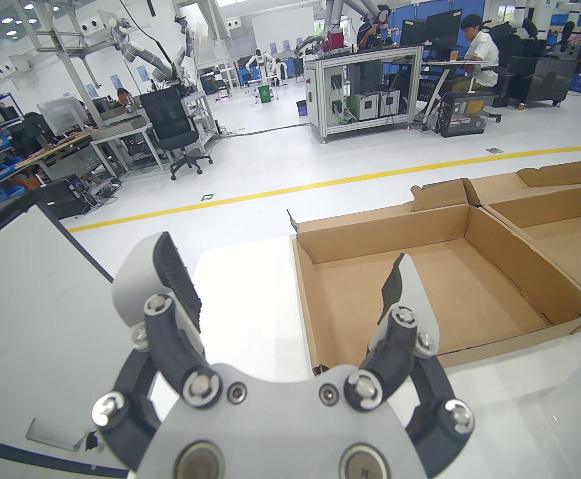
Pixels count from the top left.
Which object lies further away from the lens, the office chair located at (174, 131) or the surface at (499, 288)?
It's the office chair located at (174, 131).

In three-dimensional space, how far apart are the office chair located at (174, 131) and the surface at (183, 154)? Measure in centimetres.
They're about 29.8 centimetres apart.

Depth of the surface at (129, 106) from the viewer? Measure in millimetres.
The camera is 3311 millimetres from the surface at (129, 106).

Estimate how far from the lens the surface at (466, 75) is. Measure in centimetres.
About 238.7 centimetres from the camera.

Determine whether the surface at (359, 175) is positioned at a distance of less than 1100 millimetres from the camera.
no

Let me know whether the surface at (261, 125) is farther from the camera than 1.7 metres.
yes

